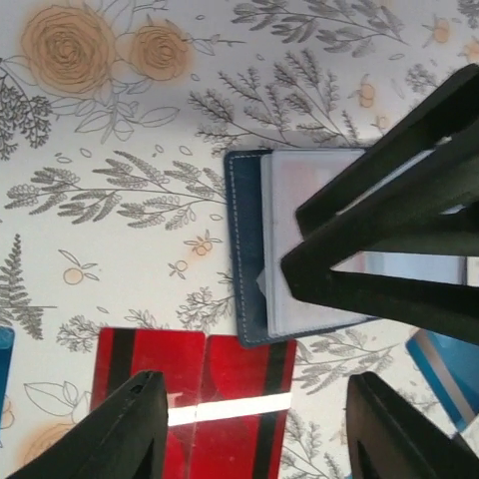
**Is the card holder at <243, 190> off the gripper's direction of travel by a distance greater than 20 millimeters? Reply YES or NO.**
NO

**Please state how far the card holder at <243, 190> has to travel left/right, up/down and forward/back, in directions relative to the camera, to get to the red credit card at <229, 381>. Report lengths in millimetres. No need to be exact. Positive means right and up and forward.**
-8, -103, +9

